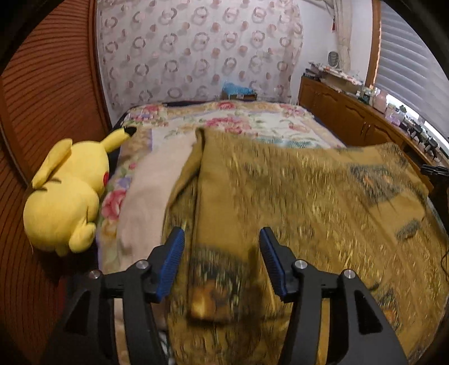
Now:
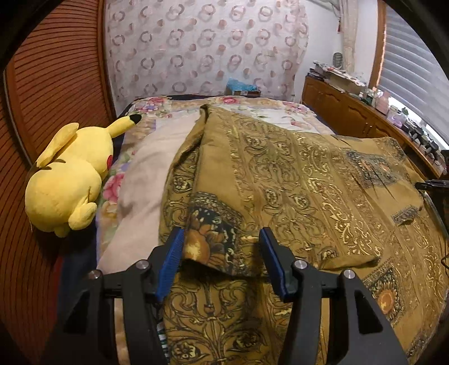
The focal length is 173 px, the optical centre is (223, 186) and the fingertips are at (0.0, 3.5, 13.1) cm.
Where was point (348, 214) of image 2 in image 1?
[352, 240]
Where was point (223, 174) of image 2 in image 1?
[224, 218]
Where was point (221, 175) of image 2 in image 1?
[222, 220]
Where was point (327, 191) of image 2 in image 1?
[331, 217]
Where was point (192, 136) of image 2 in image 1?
[188, 168]
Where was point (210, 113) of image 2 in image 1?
[207, 139]
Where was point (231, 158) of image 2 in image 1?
[231, 197]
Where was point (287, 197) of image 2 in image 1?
[291, 230]
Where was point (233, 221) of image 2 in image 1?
[237, 271]
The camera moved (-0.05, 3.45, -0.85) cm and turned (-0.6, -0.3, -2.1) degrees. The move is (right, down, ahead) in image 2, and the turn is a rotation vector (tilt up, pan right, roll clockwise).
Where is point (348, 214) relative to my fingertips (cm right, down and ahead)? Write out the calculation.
Same point in image 1: (352, 240)
Lens distortion: too large to triangulate
Depth ≈ 15.2 cm
Right of the camera ≈ 13.8 cm
Down from the camera ≈ 3.0 cm
Offset = (right, down, depth) - fingertips = (13.8, 3.0, 15.2) - (0.0, 3.5, 13.1) = (13.8, -0.5, 2.1) cm
Would the fingertips close on that exact spot? no
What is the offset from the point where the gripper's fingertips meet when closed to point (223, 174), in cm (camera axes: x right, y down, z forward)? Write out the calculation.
Same point in image 1: (224, 218)
Lens distortion: small
Without the rotation = (224, 218) rotated by (0.6, 0.3, 2.1) degrees = (224, 216)
Parallax in y = 216 - 174 = 42 px
Pixels from centre = 216 - 186 = 30 px
Depth = (focal length · move down - pixels from centre · move ahead) / parallax = (173 · 3.45 - 30 · (-0.85)) / 42 = (596.85 - (-25.5)) / 42 = 622.35 / 42 = 14.8 cm
Right of the camera = (x - centre x) · depth / focal length = (223 - 223) · 14.8 / 173 = 0.0 cm
Down from the camera = (y - centre y) · depth / focal length = (174 - 186) · 14.8 / 173 = -1.0 cm
Offset = (right, down, depth) - fingertips = (0.0, -1.0, 14.8) - (0.0, 3.5, 13.1) = (0.0, -4.5, 1.7) cm
Would the fingertips close on that exact spot? no
